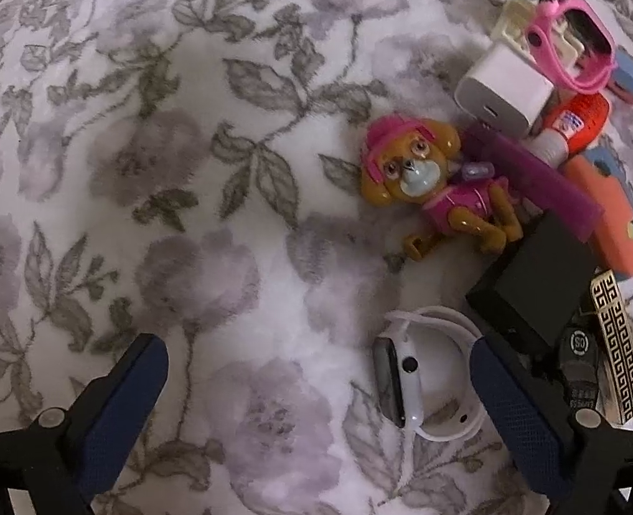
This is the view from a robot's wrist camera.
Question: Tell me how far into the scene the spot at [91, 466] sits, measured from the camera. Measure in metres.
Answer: 0.064 m

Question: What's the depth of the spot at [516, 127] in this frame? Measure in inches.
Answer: 6.4 in

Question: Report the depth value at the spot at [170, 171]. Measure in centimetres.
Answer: 18.6 cm

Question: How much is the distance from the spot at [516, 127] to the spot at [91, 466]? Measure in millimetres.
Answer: 210 mm

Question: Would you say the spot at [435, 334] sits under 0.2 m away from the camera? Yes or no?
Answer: yes

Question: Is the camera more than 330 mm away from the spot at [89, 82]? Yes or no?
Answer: no

